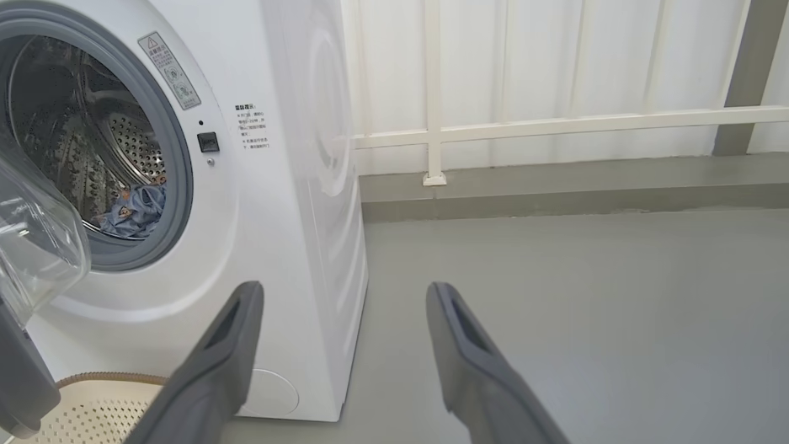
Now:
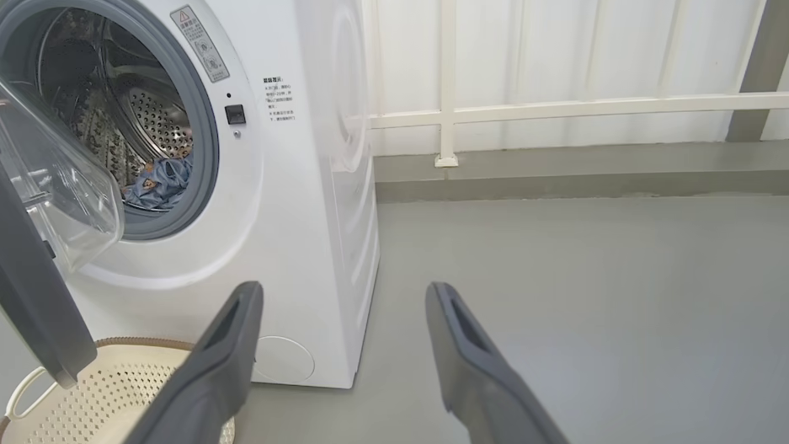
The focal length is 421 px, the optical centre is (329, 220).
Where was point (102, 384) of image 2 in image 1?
[77, 422]
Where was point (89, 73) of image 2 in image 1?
[67, 99]
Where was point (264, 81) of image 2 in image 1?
[236, 108]
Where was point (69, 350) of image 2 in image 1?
[22, 398]
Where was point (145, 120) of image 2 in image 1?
[125, 144]
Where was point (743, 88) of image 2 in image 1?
[727, 103]
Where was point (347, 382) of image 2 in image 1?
[334, 415]
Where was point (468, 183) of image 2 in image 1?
[457, 201]
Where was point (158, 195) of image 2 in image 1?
[135, 222]
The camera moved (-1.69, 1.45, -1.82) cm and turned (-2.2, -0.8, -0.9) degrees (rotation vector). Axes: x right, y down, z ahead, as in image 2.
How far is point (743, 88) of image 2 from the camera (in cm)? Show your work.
In image 1: (727, 103)
Lens distortion: too large to triangulate
Depth ≈ 104.7 cm
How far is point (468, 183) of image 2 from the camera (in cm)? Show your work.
In image 1: (457, 201)
Lens distortion: small
Without the rotation = (457, 201) rotated by (2.2, 0.8, 0.9) degrees = (464, 187)
Shift in x = 464 − 468 = -4 px, too small to triangulate
Depth ≈ 122.6 cm
